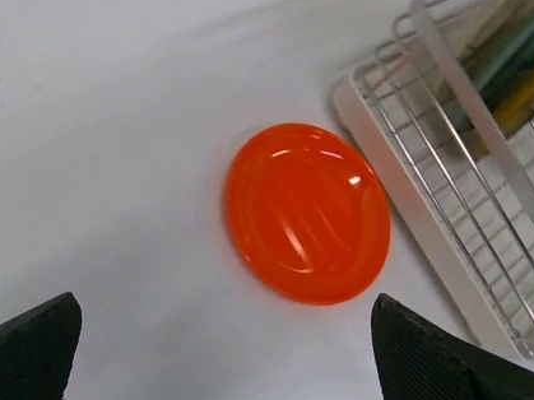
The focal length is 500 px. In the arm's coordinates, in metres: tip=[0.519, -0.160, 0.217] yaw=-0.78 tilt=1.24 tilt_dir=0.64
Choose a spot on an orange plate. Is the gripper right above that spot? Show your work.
Orange plate: pixel (306, 201)
Spot straight below the gripper: (108, 361)
Gap right in the image ≈ 0.146 m
Gap up in the image ≈ 0.133 m
Image right, in the arm's axes = (cos(yaw), sin(yaw)) = (cos(-0.78), sin(-0.78)) = (0.711, -0.703)
Image up, in the arm's axes = (-sin(yaw), cos(yaw)) = (0.703, 0.711)
Move = gap right × image right + gap up × image up = 0.146 × (0.711, -0.703) + 0.133 × (0.703, 0.711) = (0.197, -0.008) m
New position = tip + move = (0.519, -0.160) + (0.197, -0.008) = (0.716, -0.168) m
Length of the move = √(0.197² + (-0.008)²) = 0.197 m
Lined up (within 0.02 m)? 0.197 ≥ 0.02, so no
